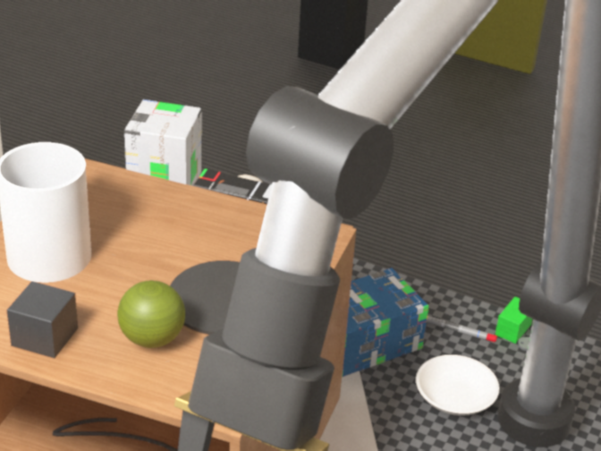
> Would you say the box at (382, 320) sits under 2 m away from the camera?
Yes.
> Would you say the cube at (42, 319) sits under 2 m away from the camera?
Yes.
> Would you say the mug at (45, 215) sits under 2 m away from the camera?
Yes.
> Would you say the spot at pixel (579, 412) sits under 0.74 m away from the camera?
No.
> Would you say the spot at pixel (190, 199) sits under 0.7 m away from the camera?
No.
